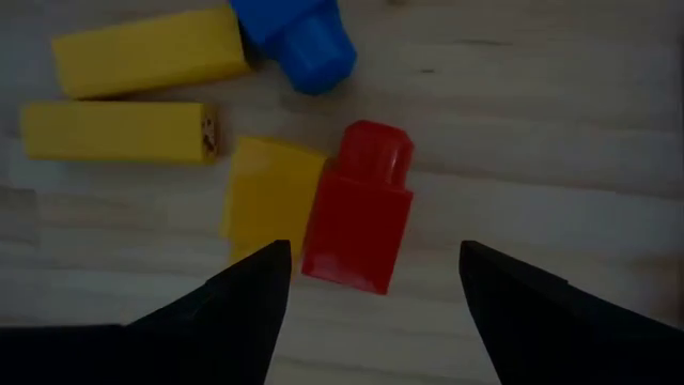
Listing them left to right as the camera sees them, which should I name first, the yellow block located at 172,49 or the yellow brick located at 276,167? the yellow block
Measuring distance in pixels from the image's bottom edge, which of the yellow brick located at 276,167 or the yellow block located at 172,49 is farther? the yellow block
Viewed from the camera, which direction does the yellow block located at 172,49 move if it trades places with the blue block located at 293,27: left or right? right
With y measured upward from the image's bottom edge, which of the blue block located at 293,27 or the yellow brick located at 276,167 comes first when sorting by y descending? the blue block
